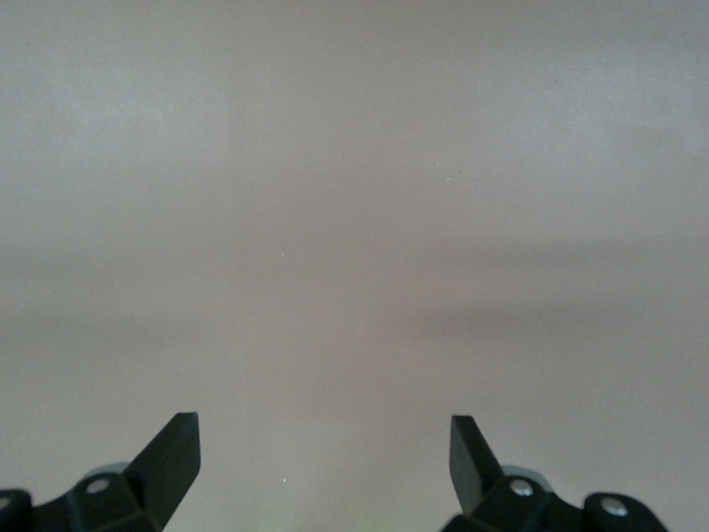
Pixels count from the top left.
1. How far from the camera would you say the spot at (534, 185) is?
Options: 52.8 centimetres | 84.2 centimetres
52.8 centimetres
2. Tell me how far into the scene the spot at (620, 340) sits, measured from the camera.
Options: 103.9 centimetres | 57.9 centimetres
57.9 centimetres
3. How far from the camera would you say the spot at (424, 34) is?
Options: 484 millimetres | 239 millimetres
484 millimetres
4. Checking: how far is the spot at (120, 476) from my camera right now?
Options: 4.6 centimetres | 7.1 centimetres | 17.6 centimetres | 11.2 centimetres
11.2 centimetres
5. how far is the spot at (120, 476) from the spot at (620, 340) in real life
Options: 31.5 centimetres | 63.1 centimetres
63.1 centimetres
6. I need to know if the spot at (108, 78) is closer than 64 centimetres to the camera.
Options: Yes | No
Yes
